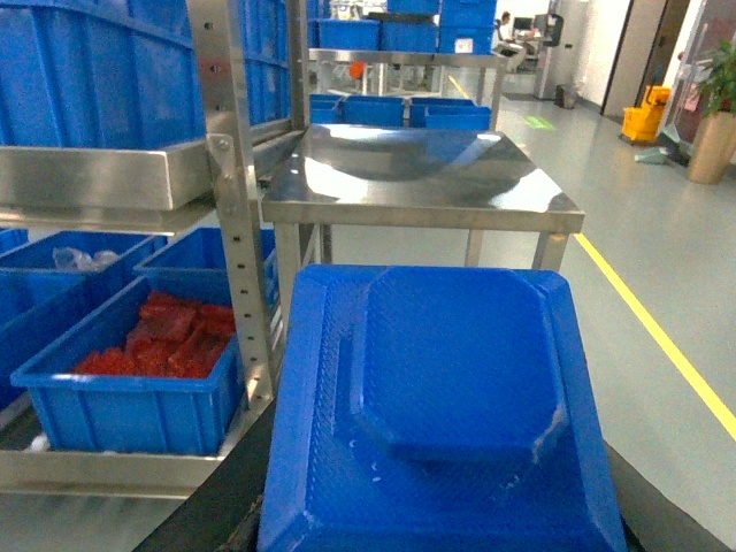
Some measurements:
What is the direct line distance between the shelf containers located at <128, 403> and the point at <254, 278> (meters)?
0.312 meters.
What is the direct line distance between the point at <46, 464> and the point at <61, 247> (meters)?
0.895 meters.
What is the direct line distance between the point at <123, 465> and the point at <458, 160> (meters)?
0.898 meters.
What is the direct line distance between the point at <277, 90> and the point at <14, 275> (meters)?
0.828 meters.
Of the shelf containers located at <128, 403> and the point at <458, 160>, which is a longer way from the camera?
The point at <458, 160>.
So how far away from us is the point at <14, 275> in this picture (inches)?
46.9 inches.
